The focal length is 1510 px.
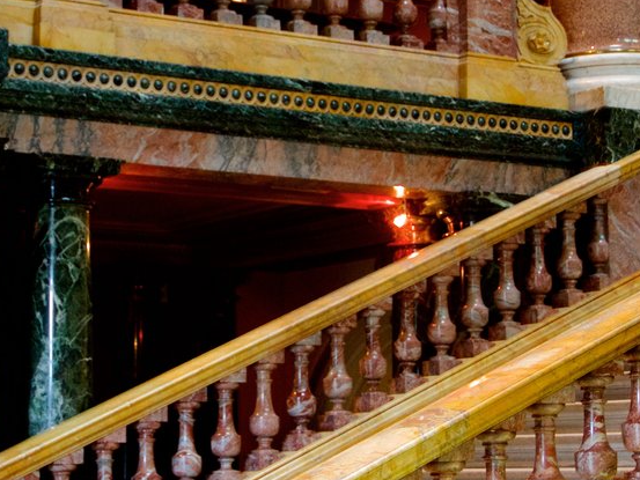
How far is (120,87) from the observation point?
6397 millimetres

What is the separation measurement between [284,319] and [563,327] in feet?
4.43

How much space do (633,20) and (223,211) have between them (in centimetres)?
302

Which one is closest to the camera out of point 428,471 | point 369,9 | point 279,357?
point 428,471

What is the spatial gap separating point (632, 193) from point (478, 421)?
3.99m

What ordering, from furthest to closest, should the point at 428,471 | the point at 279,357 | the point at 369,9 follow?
the point at 369,9 > the point at 279,357 > the point at 428,471

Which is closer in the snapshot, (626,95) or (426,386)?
(426,386)

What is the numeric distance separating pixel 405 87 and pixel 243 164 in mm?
1058

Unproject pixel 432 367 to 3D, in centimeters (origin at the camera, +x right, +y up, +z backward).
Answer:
(46, -53, -627)

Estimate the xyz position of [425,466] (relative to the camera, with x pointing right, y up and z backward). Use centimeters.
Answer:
(25, -55, -363)

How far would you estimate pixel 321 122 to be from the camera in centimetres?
694

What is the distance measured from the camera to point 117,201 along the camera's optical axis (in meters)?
9.63

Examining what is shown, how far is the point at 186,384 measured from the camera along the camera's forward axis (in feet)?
18.4

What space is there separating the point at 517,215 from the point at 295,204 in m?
3.00

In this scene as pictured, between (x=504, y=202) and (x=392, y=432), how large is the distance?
4.06m

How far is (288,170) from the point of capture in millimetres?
6940

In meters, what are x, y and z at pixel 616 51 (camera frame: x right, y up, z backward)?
(1.53, 0.98, -7.91)

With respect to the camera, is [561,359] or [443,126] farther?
[443,126]

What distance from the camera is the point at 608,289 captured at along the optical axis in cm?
663

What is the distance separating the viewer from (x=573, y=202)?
21.2 ft

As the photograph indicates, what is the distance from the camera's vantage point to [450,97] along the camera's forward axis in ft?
24.2

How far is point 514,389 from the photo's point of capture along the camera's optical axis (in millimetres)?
3781
